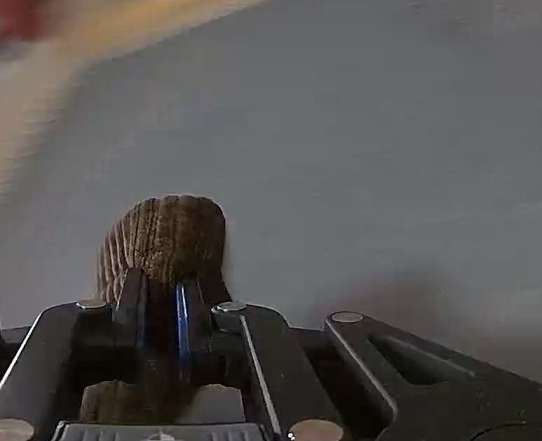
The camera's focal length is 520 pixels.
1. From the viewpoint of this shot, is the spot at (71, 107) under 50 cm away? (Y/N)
N
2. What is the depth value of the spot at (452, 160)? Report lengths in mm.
326 mm
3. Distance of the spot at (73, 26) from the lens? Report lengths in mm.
1124 mm
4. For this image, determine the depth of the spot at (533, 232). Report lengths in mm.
262 mm
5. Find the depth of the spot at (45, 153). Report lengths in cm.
88.5 cm
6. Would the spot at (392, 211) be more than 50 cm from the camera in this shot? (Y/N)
N
